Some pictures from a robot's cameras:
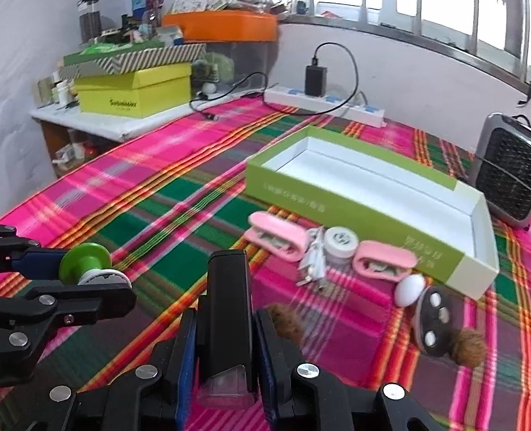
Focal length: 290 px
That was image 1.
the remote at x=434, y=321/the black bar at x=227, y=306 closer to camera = black bar
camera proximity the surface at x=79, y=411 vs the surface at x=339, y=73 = surface at x=79, y=411
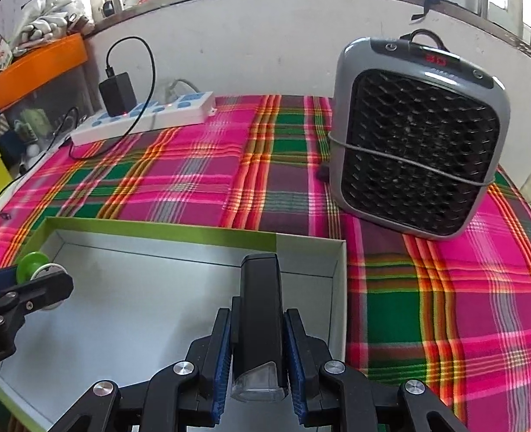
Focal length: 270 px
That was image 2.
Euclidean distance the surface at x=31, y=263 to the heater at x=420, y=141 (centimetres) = 25.9
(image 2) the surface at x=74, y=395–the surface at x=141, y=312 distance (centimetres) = 7.4
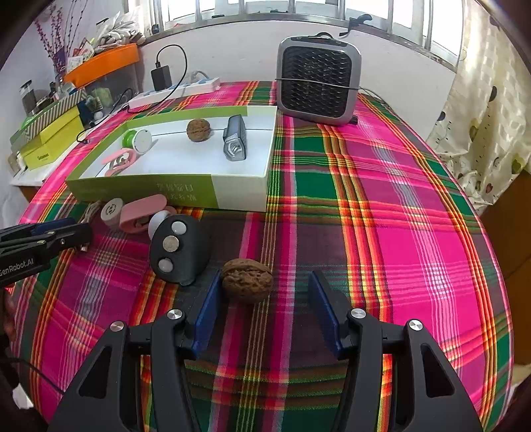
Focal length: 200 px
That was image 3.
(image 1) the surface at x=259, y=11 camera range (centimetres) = 53.8
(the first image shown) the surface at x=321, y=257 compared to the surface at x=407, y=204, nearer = surface at x=321, y=257
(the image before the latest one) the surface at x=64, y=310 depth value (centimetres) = 14.8
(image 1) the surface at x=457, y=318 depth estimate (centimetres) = 17.3
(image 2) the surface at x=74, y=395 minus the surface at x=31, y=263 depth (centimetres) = -2.5
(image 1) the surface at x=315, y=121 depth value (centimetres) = 49.2
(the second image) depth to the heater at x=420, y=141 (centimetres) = 13.2
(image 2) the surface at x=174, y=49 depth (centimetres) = 42.2
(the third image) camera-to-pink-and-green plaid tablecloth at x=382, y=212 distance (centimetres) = 15.9
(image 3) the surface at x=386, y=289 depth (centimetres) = 11.6
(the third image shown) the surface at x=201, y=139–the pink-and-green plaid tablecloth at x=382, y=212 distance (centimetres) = 21.4
